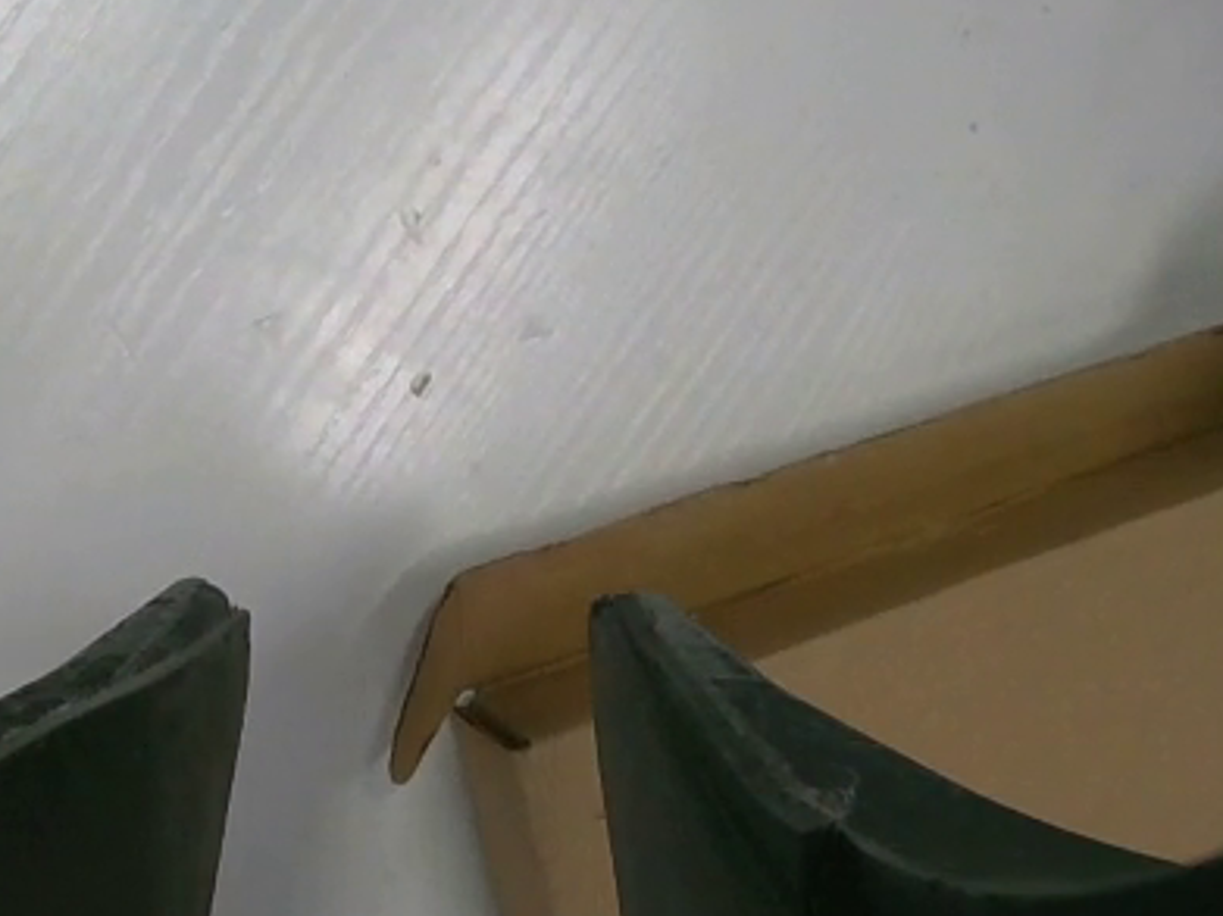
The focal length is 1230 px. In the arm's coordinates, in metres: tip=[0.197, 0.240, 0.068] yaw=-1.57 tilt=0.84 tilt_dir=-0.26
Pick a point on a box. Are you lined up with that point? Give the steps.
Box: pixel (1130, 626)
Going straight down, the gripper lands at: (322, 549)
Gap right in the picture ≈ 0.135 m
Gap up in the picture ≈ -0.014 m
Picture right, in the arm's axes = (cos(yaw), sin(yaw)) = (cos(-1.57), sin(-1.57)) = (0.001, -1.000)
Picture up, in the arm's axes = (-sin(yaw), cos(yaw)) = (1.000, 0.001)
Move = gap right × picture right + gap up × picture up = 0.135 × (0.001, -1.000) + (-0.014) × (1.000, 0.001) = (-0.014, -0.135) m
New position = tip + move = (0.197, 0.240) + (-0.014, -0.135) = (0.183, 0.105) m
Length of the move = √((-0.014)² + (-0.135)²) = 0.136 m
Lined up (within 0.02 m)? 0.136 ≥ 0.02, so no
